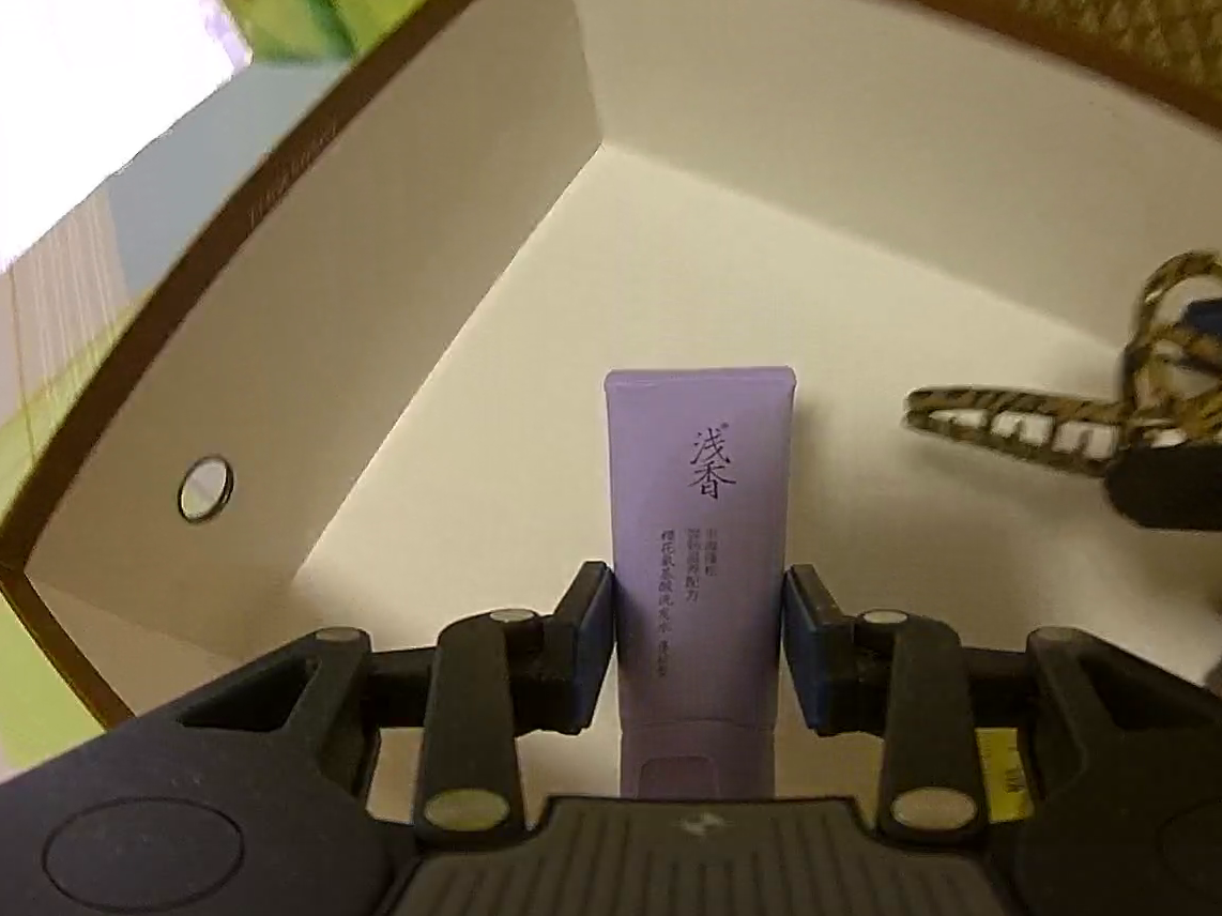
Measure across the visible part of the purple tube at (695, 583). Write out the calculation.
Physical size ≈ 2.7 cm
Endpoints: (615, 585), (782, 582)
Apparent size = sqrt((782 - 615)^2 + (585 - 582)^2) = 167 px
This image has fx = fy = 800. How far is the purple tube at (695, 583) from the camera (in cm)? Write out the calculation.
Distance from the camera = focal length * physical size / apparent size = 800 * 2.7 / 167 = 12.9 cm
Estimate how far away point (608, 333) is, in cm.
27.2
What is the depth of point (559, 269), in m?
0.284
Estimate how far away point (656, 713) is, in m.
0.128
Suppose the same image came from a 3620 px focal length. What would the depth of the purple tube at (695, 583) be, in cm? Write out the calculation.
Distance from the camera = focal length * physical size / apparent size = 3620 * 2.7 / 167 = 58.5 cm
